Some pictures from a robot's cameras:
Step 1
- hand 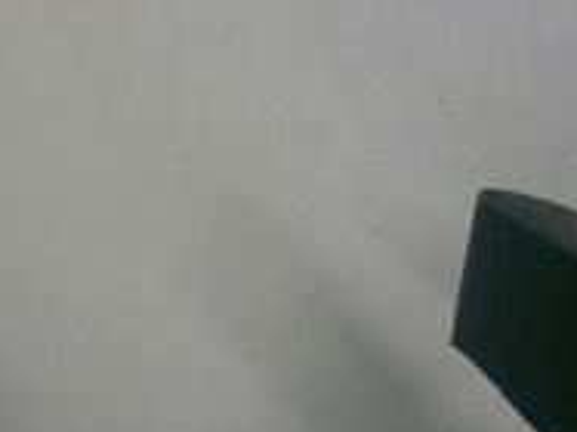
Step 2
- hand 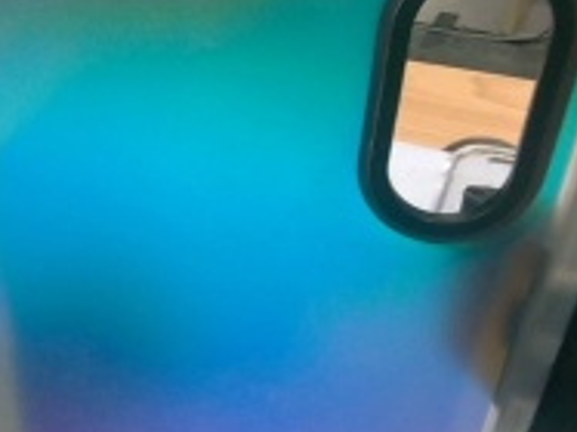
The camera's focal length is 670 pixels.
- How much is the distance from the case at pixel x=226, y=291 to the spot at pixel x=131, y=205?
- 0.6 inches
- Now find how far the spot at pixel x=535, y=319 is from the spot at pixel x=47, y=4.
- 2.6 inches
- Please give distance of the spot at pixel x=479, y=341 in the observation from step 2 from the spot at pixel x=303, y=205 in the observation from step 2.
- 1.1 inches
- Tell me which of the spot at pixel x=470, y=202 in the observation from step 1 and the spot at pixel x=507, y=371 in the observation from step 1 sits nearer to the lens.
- the spot at pixel x=507, y=371 in the observation from step 1
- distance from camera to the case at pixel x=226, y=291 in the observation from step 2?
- 3.2 inches
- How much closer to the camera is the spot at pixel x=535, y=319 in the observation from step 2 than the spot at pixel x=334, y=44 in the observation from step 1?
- 4.0 inches
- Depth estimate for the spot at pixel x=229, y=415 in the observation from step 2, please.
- 3.5 inches
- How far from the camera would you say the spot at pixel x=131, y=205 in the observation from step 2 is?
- 2.9 inches
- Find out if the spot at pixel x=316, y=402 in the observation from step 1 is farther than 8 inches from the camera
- no
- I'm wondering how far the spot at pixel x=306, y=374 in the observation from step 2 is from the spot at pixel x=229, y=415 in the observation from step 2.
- 0.5 inches
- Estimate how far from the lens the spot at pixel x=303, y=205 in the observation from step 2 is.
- 3.0 inches
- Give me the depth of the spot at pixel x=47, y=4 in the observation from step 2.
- 2.6 inches
